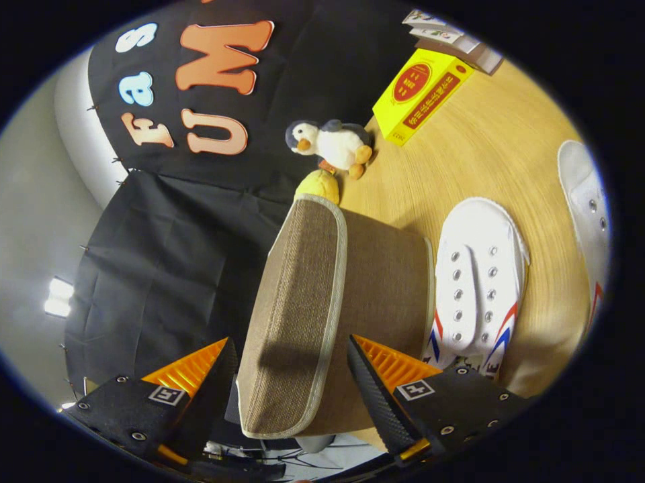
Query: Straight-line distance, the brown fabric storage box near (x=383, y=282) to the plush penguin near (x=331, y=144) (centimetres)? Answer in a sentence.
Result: That's roughly 40.9 centimeters.
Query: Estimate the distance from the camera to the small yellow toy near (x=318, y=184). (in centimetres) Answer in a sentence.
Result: The depth is 57.1 centimeters.
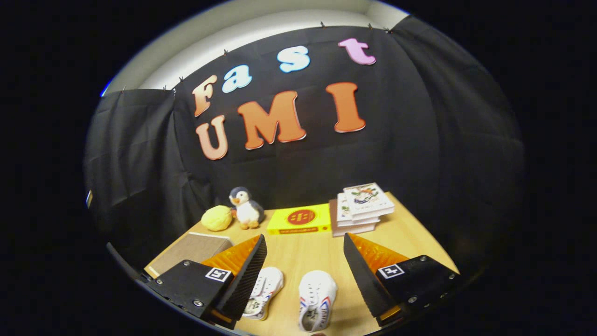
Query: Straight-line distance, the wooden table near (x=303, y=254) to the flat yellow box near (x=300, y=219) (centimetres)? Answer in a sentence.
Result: That's roughly 18.1 centimeters.
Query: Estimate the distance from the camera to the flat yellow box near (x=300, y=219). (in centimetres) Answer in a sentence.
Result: The depth is 58.7 centimeters.
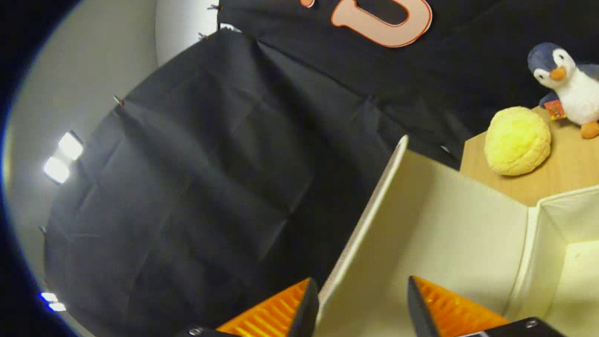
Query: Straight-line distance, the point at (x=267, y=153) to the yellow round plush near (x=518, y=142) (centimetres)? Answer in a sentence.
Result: That's roughly 81.2 centimeters.
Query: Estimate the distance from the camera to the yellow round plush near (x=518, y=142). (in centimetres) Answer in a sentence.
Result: The depth is 32.6 centimeters.
